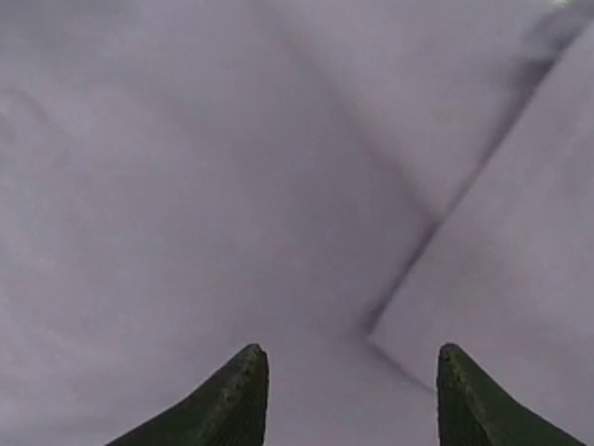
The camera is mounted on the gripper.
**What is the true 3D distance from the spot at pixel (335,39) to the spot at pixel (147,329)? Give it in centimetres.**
10.8

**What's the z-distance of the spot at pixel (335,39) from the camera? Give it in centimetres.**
22.7

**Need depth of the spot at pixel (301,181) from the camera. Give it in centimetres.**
22.9

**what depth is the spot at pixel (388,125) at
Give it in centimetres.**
22.5

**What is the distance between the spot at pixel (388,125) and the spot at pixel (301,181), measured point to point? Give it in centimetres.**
3.2

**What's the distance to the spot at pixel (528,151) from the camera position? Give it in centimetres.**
22.0

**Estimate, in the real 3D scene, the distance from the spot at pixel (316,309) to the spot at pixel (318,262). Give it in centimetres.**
1.5

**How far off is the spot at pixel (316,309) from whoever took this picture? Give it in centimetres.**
22.9

